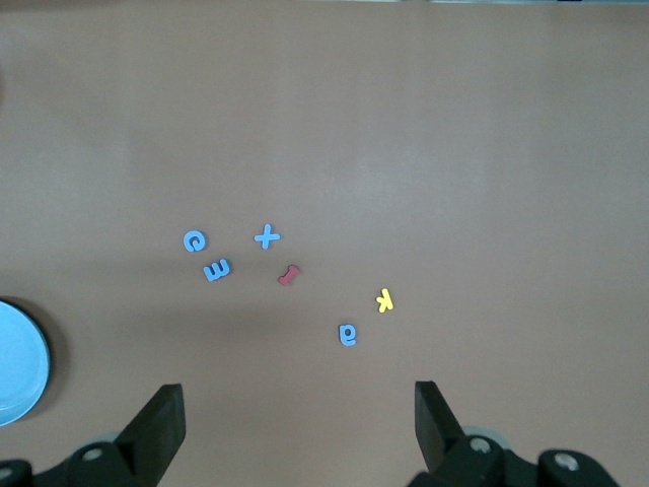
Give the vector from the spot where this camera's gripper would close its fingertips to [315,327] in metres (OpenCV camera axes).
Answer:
(-0.006, 0.067, 0.443)

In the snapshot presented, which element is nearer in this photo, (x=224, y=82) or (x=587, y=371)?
(x=224, y=82)

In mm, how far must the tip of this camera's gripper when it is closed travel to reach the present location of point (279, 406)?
494

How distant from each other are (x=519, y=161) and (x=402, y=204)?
19.2 centimetres

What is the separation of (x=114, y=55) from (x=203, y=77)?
13.5cm

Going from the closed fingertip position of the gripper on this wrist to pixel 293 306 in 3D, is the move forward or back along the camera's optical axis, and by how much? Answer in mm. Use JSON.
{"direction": "forward", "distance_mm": 440}

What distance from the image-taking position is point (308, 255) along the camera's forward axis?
1.966 feet

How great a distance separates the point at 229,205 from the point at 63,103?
287mm

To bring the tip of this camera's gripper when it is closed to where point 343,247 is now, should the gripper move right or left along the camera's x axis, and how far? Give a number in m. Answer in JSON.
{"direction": "right", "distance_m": 0.036}

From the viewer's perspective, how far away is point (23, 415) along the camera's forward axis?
578 mm

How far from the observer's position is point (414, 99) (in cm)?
58.6

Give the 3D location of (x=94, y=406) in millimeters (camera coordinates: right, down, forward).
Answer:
(-364, 253, 609)

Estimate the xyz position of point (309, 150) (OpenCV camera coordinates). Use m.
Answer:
(-0.025, -0.142, 0.588)

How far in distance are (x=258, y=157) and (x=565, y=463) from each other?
0.550 m

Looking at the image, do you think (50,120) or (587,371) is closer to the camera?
(50,120)

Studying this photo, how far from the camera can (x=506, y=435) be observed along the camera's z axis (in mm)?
625

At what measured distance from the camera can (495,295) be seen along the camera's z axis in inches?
23.98

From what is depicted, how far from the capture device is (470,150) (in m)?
0.593

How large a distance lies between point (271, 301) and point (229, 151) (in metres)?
0.235

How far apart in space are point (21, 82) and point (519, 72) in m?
0.741

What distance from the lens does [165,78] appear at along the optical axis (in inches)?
22.73

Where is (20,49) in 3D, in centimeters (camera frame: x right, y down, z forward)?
(-44.8, -28.7, 57.1)

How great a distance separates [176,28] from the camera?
573 millimetres

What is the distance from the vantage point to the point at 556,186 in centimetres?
59.9
